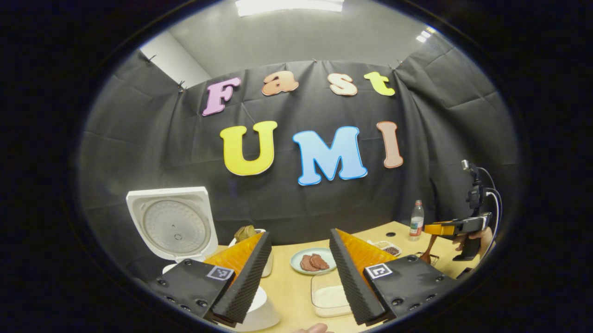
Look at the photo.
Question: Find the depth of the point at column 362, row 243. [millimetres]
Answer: 107mm

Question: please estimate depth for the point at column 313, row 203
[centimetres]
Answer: 76.6cm

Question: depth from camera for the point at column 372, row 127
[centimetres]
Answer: 77.1cm

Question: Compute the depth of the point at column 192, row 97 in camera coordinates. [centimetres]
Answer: 84.5cm

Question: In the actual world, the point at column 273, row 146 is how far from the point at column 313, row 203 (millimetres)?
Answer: 416mm

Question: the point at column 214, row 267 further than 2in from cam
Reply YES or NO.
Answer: YES

